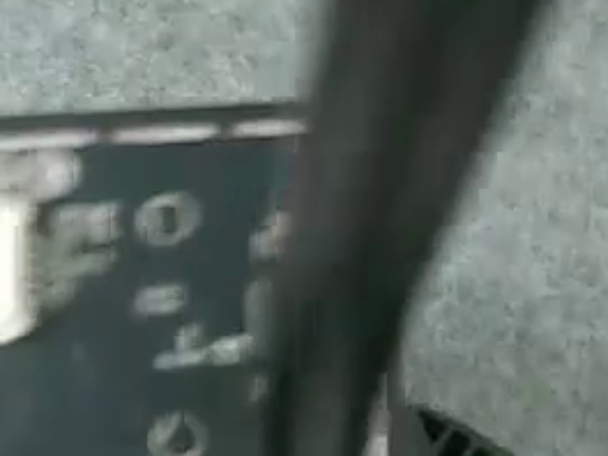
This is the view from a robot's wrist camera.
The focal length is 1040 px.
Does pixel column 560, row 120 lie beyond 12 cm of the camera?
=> yes
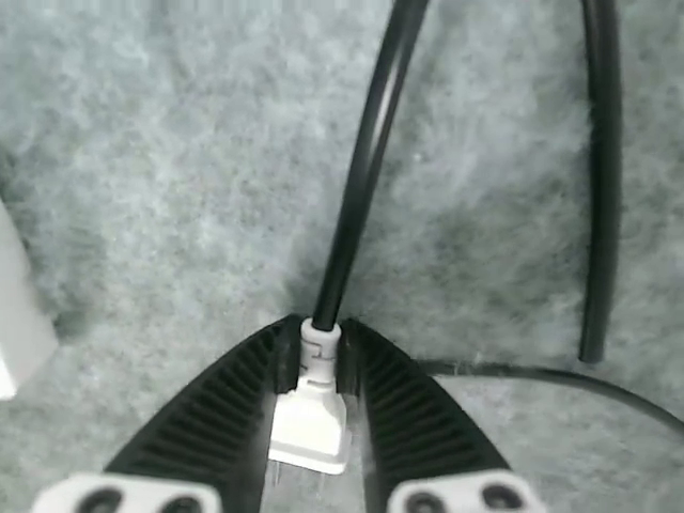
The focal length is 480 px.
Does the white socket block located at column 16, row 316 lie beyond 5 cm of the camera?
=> yes
